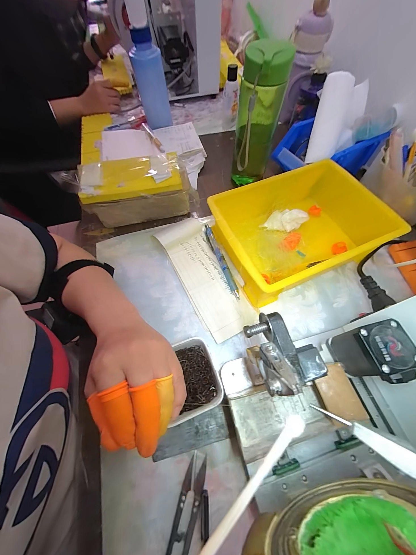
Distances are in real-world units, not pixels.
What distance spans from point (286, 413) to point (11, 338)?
0.920 feet

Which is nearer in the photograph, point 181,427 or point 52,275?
point 181,427

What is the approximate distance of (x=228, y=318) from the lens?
0.293 meters

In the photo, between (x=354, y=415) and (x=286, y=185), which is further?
(x=286, y=185)

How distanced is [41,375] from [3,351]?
3.9cm

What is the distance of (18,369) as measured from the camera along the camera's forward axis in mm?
174

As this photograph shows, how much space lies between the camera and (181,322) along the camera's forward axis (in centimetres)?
29.7

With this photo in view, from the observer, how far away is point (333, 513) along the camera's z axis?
0.392 ft

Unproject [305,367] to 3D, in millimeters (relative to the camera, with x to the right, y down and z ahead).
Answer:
(75, 69, 154)

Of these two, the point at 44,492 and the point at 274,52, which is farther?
the point at 274,52

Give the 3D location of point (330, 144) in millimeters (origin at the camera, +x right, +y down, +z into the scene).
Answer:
(242, -263, 399)

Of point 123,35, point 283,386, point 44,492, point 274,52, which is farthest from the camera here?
point 123,35

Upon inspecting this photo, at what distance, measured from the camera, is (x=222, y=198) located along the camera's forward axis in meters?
0.317

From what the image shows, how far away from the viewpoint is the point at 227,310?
11.81 inches

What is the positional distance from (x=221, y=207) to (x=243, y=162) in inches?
4.55

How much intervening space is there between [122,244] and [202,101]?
57.3cm

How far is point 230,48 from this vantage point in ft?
2.468

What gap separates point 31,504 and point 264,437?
0.707 feet

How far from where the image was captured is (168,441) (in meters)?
0.230

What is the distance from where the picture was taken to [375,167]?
0.333 meters

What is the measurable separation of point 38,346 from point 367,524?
0.272 m

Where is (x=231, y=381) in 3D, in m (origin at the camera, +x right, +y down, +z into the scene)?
(0.029, 0.125, 0.243)

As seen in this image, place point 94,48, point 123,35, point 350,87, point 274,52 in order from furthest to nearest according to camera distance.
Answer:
point 94,48
point 123,35
point 350,87
point 274,52
